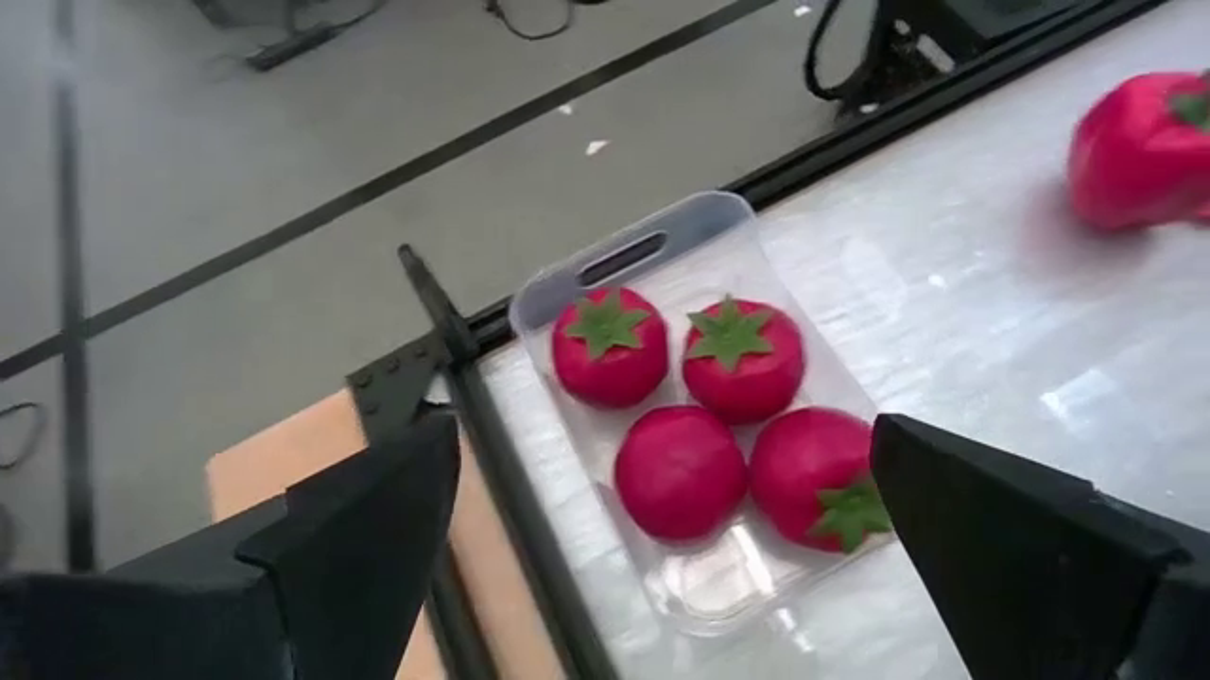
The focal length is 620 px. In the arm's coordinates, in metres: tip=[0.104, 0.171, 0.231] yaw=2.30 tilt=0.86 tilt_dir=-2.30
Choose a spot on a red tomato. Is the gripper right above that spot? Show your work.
Red tomato: at (677, 465)
Going straight down, the gripper lands at: (693, 602)
Offset right in the picture ~ -0.002 m
Offset up in the picture ~ 0.053 m
Picture right, in the arm's axes = (cos(yaw), sin(yaw)) = (cos(2.30), sin(2.30)) = (-0.666, 0.746)
Picture up, in the arm's axes = (-sin(yaw), cos(yaw)) = (-0.746, -0.666)
Move = offset right * picture right + offset up * picture up = -0.002 * (-0.666, 0.746) + 0.053 * (-0.746, -0.666) = (-0.038, -0.037) m
New position = tip + move = (0.104, 0.171) + (-0.038, -0.037) = (0.066, 0.134) m
Length of the move = sqrt((-0.038)**2 + (-0.037)**2) = 0.053 m
Lined up (within 0.02 m)? 0.053 >= 0.02, so no
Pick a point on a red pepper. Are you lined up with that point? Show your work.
Red pepper: at (1140, 144)
Going straight down, the gripper lands at: (693, 602)
Offset right in the picture ~ 0.245 m
Offset up in the picture ~ 0.205 m
Picture right, in the arm's axes = (cos(yaw), sin(yaw)) = (cos(2.30), sin(2.30)) = (-0.666, 0.746)
Picture up, in the arm's axes = (-sin(yaw), cos(yaw)) = (-0.746, -0.666)
Move = offset right * picture right + offset up * picture up = 0.245 * (-0.666, 0.746) + 0.205 * (-0.746, -0.666) = (-0.316, 0.046) m
New position = tip + move = (0.104, 0.171) + (-0.316, 0.046) = (-0.212, 0.217) m
Length of the move = sqrt((-0.316)**2 + 0.046**2) = 0.319 m
Lined up (within 0.02 m)? 0.319 >= 0.02, so no
